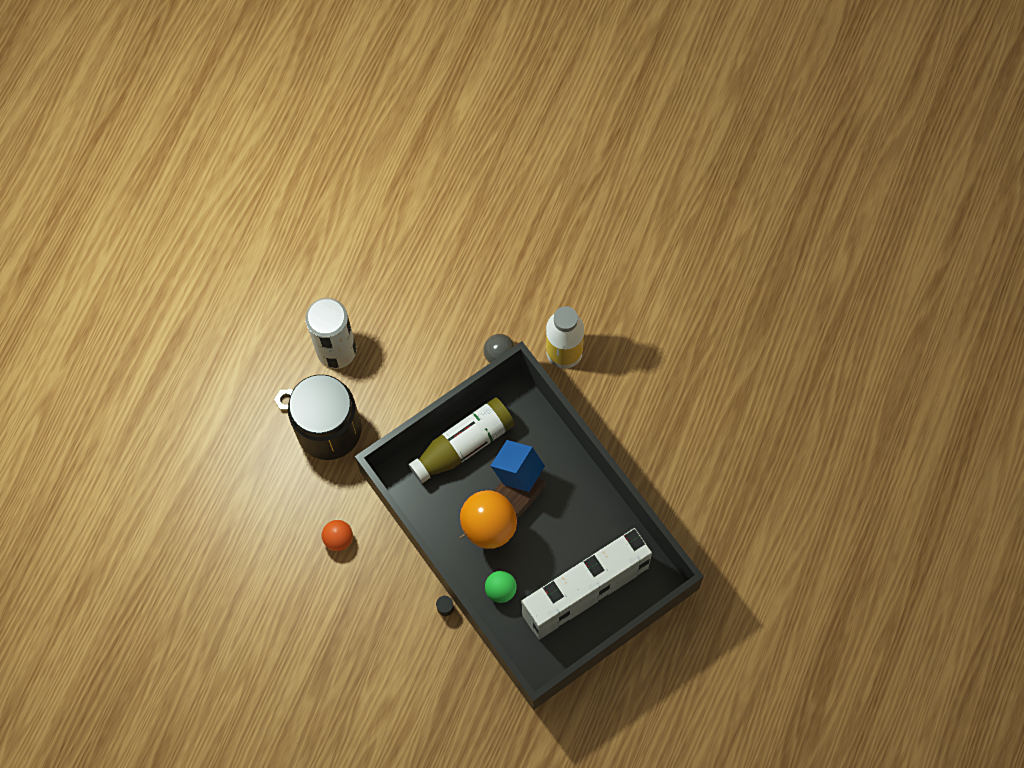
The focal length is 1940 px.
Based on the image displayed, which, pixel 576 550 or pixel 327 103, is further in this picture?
pixel 327 103

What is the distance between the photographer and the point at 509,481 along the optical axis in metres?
2.446

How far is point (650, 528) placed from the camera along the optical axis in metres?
2.450

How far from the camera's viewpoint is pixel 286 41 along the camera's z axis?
270.3cm

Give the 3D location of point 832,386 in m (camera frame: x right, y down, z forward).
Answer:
(0.419, 0.003, 2.535)

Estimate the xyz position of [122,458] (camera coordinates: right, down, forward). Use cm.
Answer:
(-50.6, 9.7, 251.9)

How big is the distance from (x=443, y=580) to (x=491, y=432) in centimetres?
20.5

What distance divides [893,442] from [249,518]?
83.7 cm

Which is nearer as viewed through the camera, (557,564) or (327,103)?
(557,564)

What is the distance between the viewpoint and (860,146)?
264.1 centimetres

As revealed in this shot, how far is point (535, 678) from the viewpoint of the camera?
242.0cm

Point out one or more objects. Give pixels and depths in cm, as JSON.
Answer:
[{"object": "can", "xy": [331, 333], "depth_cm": 242.7}, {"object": "block", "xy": [517, 465], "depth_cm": 241.9}]

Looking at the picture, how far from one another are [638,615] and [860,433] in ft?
1.239

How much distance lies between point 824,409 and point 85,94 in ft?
3.603

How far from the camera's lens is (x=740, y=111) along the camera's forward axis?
8.725ft

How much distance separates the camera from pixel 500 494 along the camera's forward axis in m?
2.412

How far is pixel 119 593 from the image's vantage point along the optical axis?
8.084 feet
